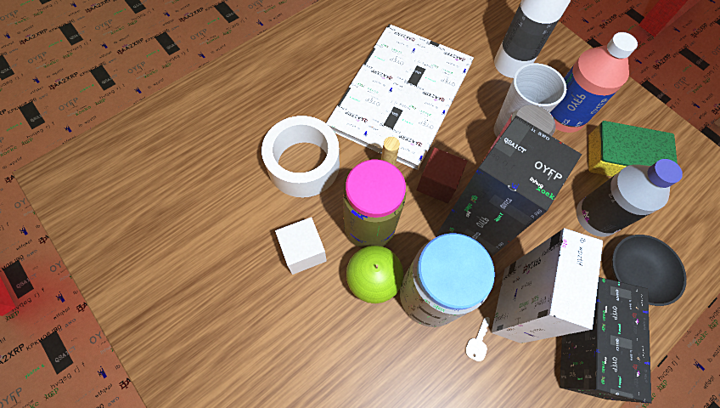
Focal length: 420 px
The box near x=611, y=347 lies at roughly 450 mm from the camera.
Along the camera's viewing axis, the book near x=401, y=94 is 650 mm out.
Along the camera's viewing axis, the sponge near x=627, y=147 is 596 mm out.
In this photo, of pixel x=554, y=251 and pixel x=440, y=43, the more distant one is pixel x=440, y=43.
